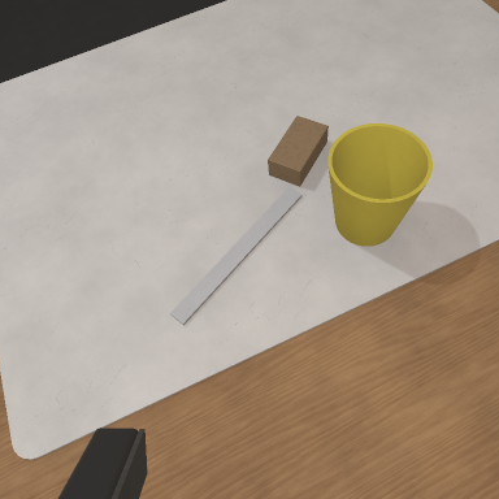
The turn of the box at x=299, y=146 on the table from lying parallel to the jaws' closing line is 62 deg.
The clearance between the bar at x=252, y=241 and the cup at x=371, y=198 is 1.4 in.
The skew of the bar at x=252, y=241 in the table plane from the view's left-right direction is 50 deg.
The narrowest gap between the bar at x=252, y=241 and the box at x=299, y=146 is 0.2 in.
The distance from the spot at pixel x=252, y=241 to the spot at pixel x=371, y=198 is 4.4 in.
